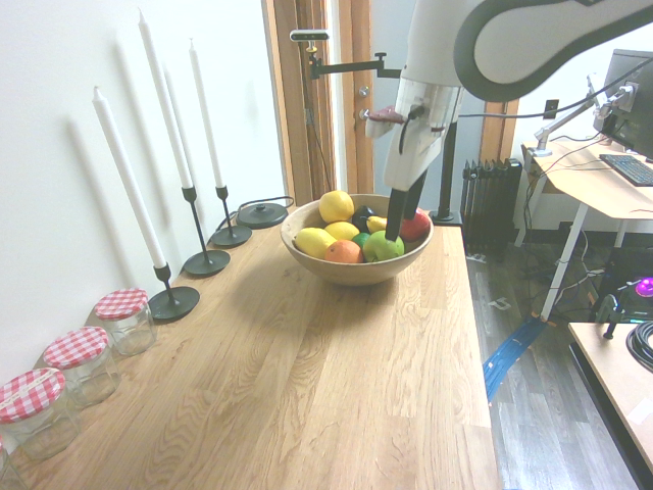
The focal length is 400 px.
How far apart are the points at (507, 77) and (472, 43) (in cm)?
4.8
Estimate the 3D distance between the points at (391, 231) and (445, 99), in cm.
19.8
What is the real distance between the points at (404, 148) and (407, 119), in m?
0.034
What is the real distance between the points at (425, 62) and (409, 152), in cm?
11.4
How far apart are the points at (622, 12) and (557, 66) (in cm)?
6.1
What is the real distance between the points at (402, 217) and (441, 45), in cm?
22.7
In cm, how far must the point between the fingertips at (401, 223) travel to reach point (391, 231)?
4.9
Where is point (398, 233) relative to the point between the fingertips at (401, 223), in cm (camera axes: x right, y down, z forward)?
-1.3, 1.8, -4.4
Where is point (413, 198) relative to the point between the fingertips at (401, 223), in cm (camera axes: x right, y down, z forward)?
2.3, -4.1, 1.6
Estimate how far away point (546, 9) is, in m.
0.368
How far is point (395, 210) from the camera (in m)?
0.585
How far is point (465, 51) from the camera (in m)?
0.408
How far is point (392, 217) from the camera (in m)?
0.595
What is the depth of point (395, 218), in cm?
59.3
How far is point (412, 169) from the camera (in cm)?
51.6
